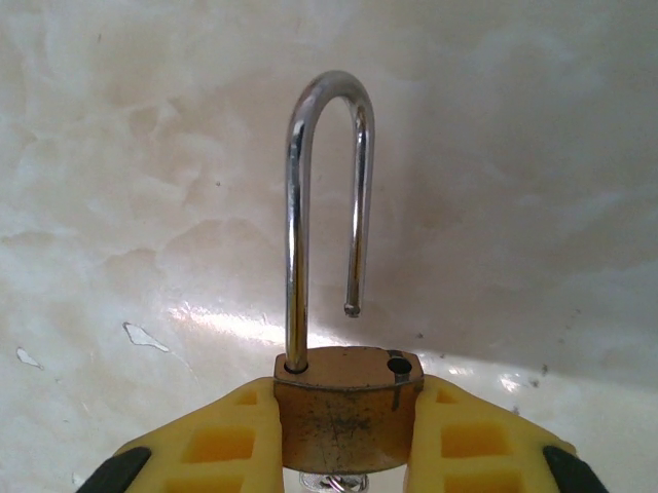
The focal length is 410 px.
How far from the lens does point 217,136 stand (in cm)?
10.6

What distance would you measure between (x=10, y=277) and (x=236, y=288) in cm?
8.4

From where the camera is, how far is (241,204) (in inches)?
4.31

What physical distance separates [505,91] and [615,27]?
0.074 feet

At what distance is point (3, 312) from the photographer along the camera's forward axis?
0.464ft

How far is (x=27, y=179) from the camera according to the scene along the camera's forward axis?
123mm

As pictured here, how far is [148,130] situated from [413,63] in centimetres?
7.2

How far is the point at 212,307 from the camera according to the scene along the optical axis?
0.396 feet

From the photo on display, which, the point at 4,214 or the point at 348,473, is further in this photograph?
the point at 4,214

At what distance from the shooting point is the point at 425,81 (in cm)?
9.1

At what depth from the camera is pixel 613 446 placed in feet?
0.342

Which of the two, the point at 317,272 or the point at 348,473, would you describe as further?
the point at 317,272

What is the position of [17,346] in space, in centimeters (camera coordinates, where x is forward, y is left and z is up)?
(14.4, 11.2, -3.5)

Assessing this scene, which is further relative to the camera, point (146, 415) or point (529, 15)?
point (146, 415)

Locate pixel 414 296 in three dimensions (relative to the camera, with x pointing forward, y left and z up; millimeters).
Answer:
(105, -22, -12)

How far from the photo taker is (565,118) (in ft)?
0.284

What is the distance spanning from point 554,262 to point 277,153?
0.238 ft

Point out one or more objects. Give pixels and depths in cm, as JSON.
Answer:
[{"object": "padlock", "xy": [349, 406], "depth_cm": 7.9}]
